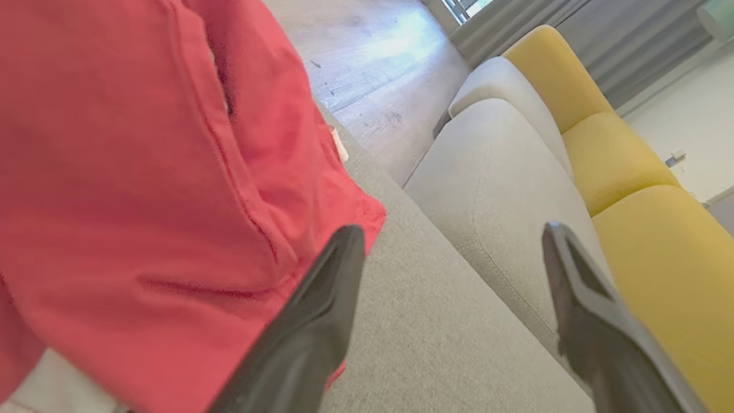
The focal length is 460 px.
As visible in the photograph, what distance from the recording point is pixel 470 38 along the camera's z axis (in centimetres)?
342.6

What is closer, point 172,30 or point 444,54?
point 172,30

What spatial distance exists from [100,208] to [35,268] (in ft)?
0.082

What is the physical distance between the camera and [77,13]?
0.149 metres

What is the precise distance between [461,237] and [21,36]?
0.556 meters

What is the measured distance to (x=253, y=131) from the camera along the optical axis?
206mm

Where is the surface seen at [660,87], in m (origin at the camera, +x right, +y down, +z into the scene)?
(2.114, -0.869, 2.958)

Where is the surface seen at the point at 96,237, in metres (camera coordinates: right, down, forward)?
(-0.088, 0.010, 0.166)

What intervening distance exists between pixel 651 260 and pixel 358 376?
1.222 meters

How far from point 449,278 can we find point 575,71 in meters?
2.564

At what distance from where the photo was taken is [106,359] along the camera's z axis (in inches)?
5.87

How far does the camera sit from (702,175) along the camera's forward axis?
1.784 metres

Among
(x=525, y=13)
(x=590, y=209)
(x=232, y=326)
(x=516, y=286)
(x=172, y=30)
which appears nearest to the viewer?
(x=172, y=30)

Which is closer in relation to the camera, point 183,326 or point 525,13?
point 183,326

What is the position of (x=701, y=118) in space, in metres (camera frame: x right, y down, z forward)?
(1.807, -0.484, 2.176)

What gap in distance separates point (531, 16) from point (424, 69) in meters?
1.507

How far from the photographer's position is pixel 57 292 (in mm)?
154

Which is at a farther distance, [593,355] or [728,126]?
[728,126]

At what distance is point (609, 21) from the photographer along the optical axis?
307.9cm

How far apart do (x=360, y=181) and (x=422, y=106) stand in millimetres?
1623

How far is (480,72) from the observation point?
7.046ft

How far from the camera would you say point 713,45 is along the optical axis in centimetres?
282.2

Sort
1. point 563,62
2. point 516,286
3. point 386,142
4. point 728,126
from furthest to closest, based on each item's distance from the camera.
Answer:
1. point 563,62
2. point 728,126
3. point 386,142
4. point 516,286
